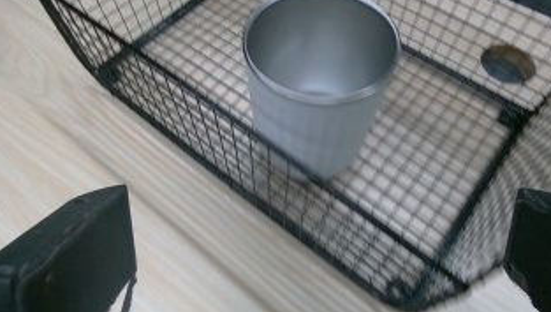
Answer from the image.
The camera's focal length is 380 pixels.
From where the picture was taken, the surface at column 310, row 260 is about 0.262 meters away.
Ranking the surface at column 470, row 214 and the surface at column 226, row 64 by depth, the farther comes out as the surface at column 226, row 64.
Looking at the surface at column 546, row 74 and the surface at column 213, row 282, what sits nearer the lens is the surface at column 213, row 282.
